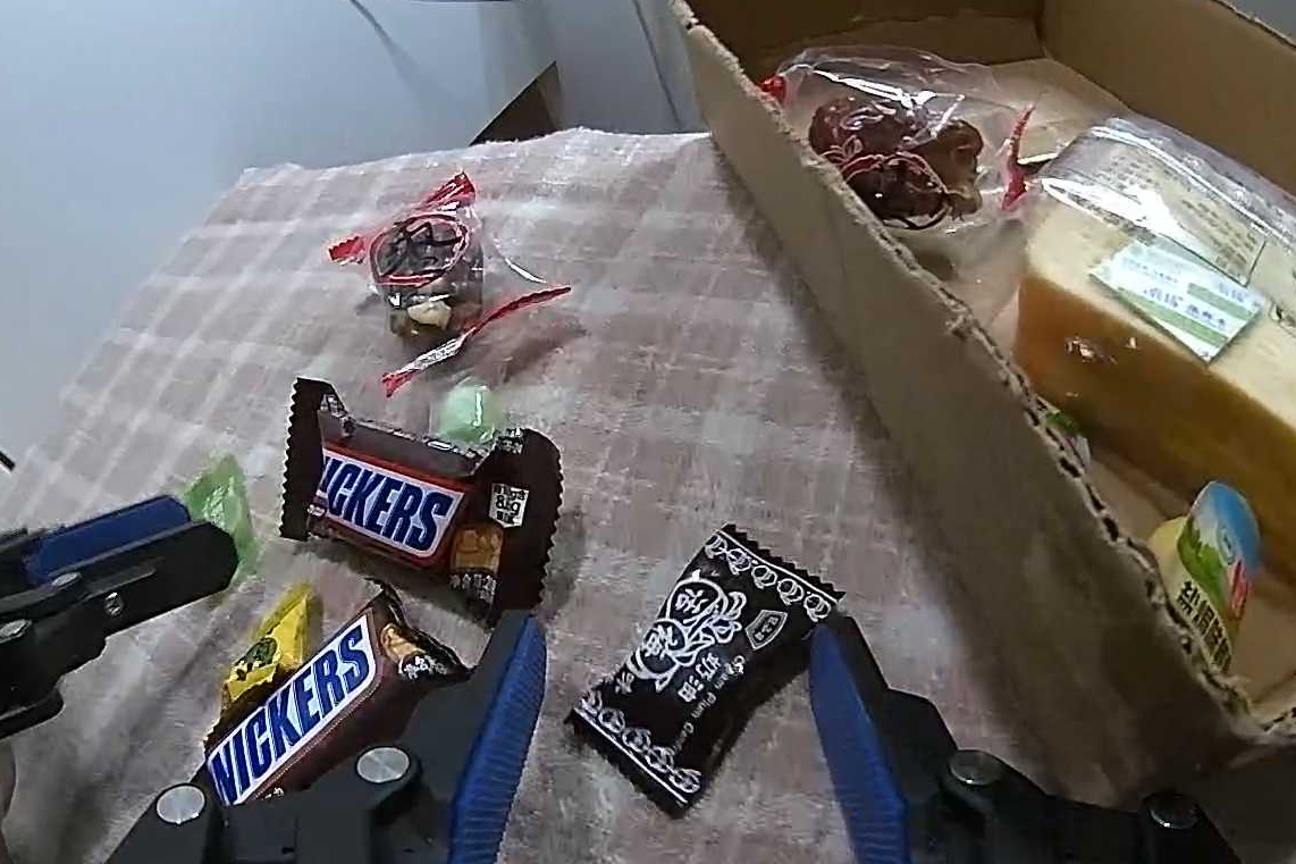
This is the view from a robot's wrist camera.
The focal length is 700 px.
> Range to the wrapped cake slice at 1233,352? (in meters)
0.094 meters.
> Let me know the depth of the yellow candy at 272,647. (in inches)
5.2 inches.
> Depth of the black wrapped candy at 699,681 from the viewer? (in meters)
0.117 meters.
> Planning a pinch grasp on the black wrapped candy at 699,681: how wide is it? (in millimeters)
24 millimeters.
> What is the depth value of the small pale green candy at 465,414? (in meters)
0.165 meters.
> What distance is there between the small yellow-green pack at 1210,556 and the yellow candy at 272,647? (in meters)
0.180 meters.
